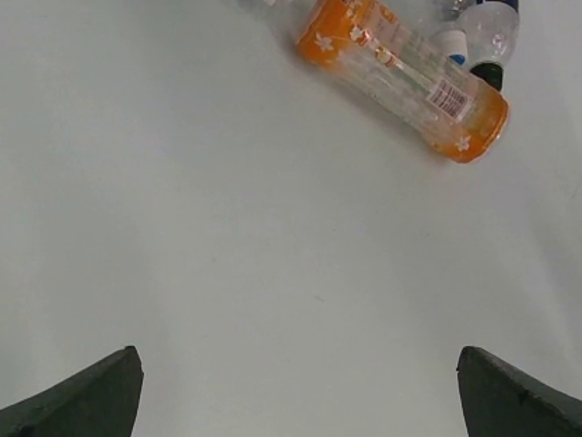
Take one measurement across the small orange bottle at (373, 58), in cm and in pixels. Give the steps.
Physical size ≈ 5.3 cm
Edges: (355, 85), (399, 22)
Apparent size = √((399 − 355)² + (85 − 22)²) = 77 px
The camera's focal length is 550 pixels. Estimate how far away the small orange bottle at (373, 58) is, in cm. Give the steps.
Distance from the camera = focal length × physical size / apparent size = 550 × 5.3 / 77 = 37.9 cm
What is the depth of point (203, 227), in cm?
35.7
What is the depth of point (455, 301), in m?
0.45
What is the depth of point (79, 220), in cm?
31.9
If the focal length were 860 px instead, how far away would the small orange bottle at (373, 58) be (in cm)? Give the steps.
Distance from the camera = focal length × physical size / apparent size = 860 × 5.3 / 77 = 59.2 cm
